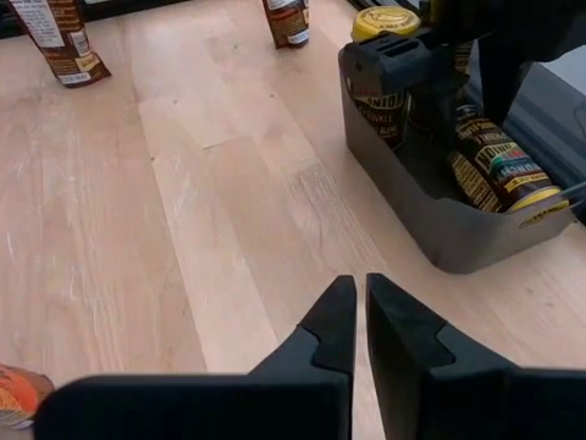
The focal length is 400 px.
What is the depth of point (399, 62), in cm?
23.4
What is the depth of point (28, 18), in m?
0.375
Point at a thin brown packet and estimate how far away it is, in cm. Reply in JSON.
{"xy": [51, 20], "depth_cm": 38.2}
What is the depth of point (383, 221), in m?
0.316
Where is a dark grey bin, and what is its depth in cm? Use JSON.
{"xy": [582, 146], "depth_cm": 28.3}
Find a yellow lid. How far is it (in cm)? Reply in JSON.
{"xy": [393, 18], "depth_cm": 28.3}
